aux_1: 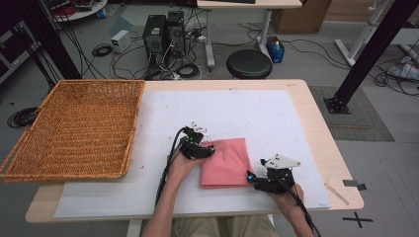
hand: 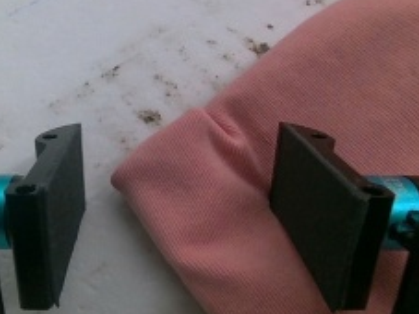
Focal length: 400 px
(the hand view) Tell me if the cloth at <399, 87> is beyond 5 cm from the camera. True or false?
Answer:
True
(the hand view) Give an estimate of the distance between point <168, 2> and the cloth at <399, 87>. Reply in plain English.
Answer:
roughly 7.7 cm
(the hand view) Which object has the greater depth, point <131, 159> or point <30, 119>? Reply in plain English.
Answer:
Point <30, 119> sits farther back.
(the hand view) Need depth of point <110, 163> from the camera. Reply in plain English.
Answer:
Looks like 11.0 cm.
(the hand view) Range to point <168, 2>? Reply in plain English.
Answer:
Approximately 13.8 cm.
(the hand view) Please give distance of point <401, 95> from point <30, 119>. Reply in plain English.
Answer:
About 10.0 cm, straight-line.
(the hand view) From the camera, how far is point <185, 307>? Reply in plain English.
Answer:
I'd say 9.9 cm.
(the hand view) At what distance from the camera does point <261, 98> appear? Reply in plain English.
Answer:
About 10.5 cm.
